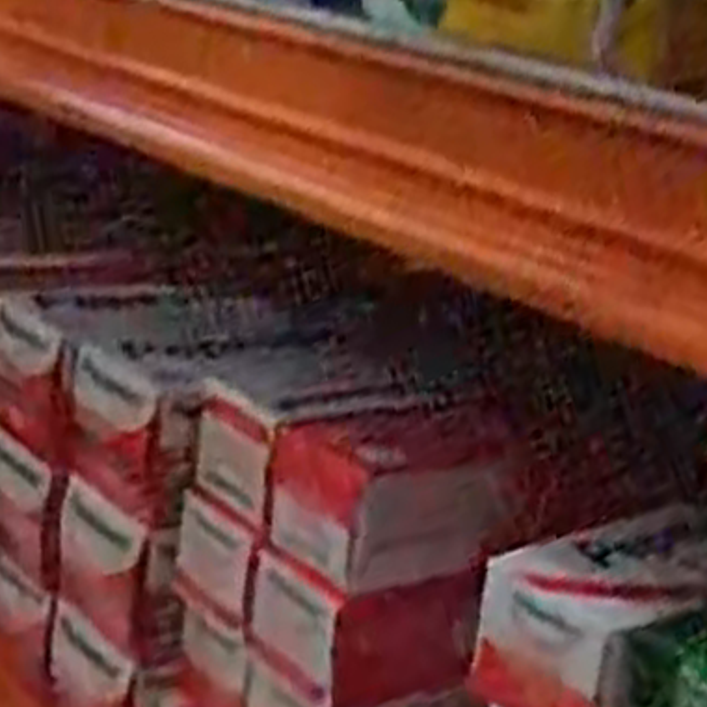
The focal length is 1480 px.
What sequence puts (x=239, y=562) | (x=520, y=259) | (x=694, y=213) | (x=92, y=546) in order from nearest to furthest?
1. (x=694, y=213)
2. (x=520, y=259)
3. (x=239, y=562)
4. (x=92, y=546)

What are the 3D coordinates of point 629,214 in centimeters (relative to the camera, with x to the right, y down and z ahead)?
(4.5, -2.3, 24.1)

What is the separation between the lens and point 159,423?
0.365m

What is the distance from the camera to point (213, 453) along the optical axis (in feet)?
1.170

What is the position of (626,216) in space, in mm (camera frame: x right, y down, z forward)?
(45, -22, 241)

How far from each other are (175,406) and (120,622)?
65mm

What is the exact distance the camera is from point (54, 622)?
404 mm

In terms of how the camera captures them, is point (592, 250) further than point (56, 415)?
No

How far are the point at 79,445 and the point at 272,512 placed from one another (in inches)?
3.23

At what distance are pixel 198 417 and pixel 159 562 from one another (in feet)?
0.135

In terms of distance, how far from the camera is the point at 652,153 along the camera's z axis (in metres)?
0.238

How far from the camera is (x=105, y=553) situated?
1.266 ft

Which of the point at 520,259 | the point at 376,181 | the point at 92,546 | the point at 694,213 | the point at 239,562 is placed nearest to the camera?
the point at 694,213

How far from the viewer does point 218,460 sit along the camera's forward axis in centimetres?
35.5

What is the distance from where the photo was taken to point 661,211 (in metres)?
0.236

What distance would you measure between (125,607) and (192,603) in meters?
0.028

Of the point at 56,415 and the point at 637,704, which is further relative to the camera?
the point at 56,415

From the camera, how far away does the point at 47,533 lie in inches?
15.91

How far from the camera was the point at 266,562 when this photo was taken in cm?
33.6

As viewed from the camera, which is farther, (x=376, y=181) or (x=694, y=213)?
(x=376, y=181)

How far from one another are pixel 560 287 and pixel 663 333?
24 millimetres

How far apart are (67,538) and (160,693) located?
0.048 meters

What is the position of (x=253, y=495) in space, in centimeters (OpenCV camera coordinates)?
(-2.3, 3.3, 34.5)
